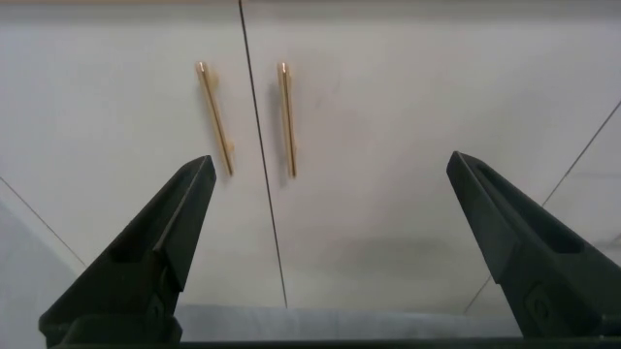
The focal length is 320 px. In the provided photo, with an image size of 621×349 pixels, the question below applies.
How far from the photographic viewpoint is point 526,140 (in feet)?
1.235

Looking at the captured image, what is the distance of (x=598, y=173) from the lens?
1.364 ft

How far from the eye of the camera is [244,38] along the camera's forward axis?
29.9 centimetres

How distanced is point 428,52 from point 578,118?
8.01 inches

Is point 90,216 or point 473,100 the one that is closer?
point 473,100

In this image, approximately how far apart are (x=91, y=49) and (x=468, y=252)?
0.615 meters

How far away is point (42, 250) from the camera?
1.957 ft

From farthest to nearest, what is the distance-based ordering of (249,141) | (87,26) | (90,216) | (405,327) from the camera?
(405,327)
(90,216)
(249,141)
(87,26)

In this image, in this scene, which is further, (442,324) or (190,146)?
(442,324)

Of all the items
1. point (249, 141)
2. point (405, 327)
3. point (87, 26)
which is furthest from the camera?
point (405, 327)

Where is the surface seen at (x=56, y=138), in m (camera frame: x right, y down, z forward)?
(-0.327, -0.052, 0.407)

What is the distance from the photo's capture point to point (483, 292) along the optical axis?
0.668 meters

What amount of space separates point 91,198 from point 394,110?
0.474 meters

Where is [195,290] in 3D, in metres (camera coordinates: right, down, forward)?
(-0.262, 0.258, 0.726)

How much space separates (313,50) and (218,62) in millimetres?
97

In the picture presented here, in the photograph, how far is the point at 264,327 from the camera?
2.742 ft

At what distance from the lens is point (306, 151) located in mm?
405

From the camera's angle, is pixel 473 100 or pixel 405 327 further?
pixel 405 327

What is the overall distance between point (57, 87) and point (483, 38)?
1.463ft

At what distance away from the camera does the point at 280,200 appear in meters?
0.480

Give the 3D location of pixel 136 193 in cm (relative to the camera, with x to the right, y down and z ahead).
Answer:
(-26.5, 2.3, 48.4)

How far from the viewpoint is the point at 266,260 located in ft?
2.030

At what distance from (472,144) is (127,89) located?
0.405 meters
